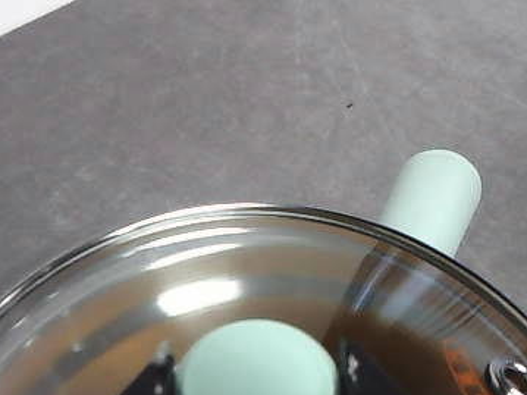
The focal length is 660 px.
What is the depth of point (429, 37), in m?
0.531
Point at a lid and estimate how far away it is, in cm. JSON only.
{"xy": [62, 344], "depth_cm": 16.7}
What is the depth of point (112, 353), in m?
0.170
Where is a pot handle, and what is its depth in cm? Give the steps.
Pixel: (438, 188)
Edges: (397, 177), (472, 213)
Size in pixels = sqrt((472 - 397)^2 + (213 - 177)^2) = 83 px
Real size ≈ 3.0 cm
Distance = focal length * real size / size in pixels = 660 * 3.0 / 83 = 23.9 cm
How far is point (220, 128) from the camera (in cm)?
46.0
